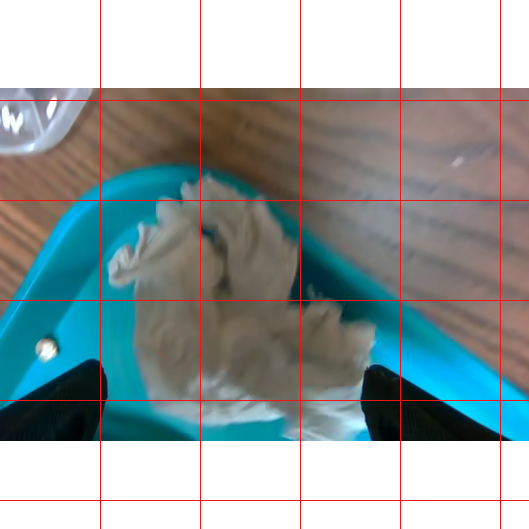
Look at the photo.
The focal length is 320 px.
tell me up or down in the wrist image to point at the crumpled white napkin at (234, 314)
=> up
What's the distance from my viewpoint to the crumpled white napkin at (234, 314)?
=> 10.3 cm
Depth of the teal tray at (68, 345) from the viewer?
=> 13.0 cm
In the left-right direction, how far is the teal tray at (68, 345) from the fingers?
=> left: 6.8 cm
